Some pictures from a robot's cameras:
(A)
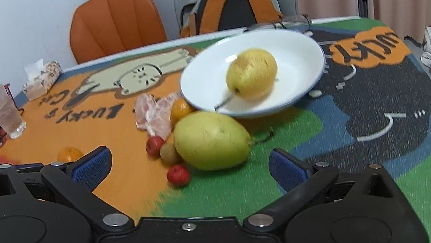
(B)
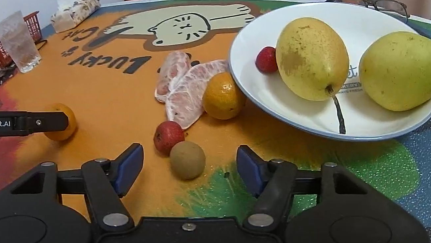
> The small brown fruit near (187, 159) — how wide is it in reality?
I'd estimate 2.6 cm.
